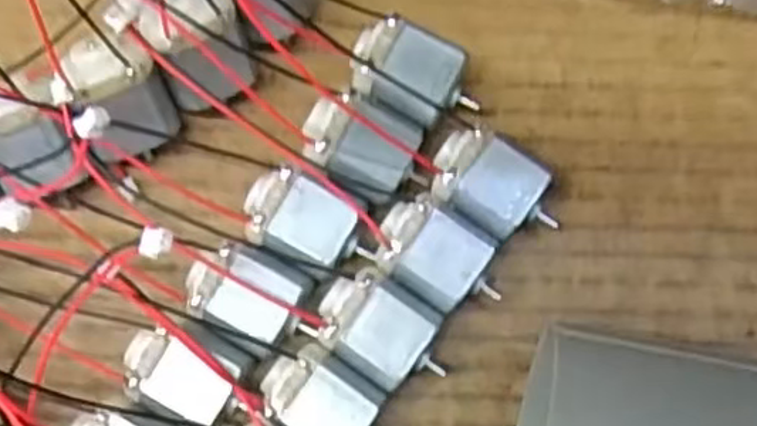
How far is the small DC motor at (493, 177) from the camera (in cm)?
19.3
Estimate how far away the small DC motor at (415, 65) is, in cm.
19.6
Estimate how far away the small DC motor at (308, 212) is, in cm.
19.1
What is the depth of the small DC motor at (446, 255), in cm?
19.0
